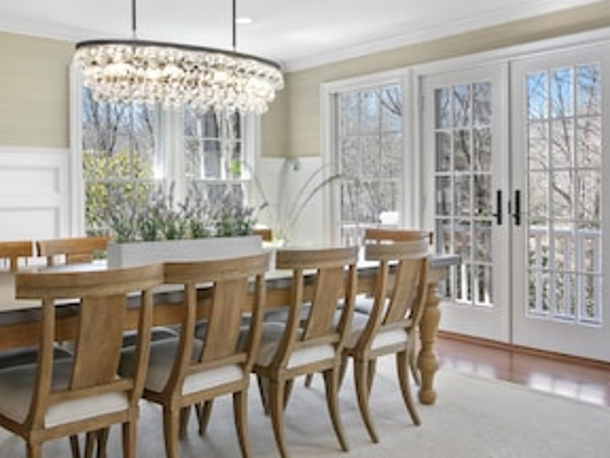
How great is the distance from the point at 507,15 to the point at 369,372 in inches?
118

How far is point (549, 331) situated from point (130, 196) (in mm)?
3468

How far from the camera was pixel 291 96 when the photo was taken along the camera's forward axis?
666cm

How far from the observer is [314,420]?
11.1 ft

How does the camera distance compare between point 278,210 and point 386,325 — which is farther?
point 278,210

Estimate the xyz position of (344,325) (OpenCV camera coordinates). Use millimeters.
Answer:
(162, 435, 3014)

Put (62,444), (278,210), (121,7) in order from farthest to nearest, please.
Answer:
(278,210), (121,7), (62,444)

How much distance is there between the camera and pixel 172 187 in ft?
17.8

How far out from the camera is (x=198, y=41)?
221 inches

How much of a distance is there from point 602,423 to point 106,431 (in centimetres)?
244

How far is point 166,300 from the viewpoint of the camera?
2.41 meters

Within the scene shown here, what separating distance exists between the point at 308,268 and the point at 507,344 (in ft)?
9.57

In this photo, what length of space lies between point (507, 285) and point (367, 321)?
2184 millimetres

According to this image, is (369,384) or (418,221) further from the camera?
(418,221)

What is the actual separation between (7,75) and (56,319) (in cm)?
334

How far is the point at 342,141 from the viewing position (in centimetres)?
629

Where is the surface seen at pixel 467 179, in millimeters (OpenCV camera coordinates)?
(1249, -405, 5308)

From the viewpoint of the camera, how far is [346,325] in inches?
119

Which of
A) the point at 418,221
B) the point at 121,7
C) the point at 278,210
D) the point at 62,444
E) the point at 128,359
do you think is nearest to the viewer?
the point at 128,359

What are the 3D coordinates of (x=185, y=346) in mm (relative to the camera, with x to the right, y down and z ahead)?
(-441, 423, 2313)

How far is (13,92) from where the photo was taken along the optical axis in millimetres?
4727

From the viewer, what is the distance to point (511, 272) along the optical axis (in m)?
5.07

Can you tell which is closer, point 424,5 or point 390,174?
point 424,5
